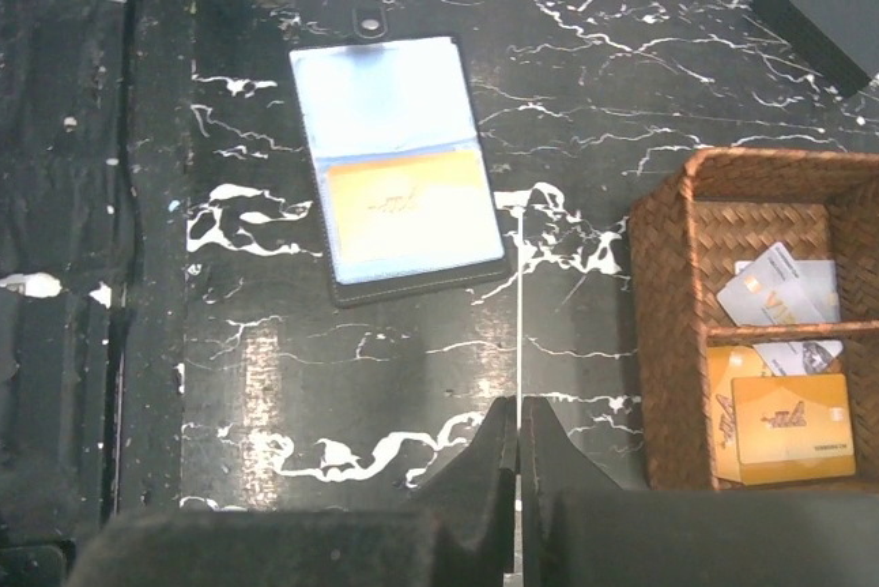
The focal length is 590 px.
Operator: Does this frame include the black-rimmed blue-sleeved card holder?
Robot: yes
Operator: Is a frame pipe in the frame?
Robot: no
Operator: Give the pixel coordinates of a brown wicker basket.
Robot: 666,342
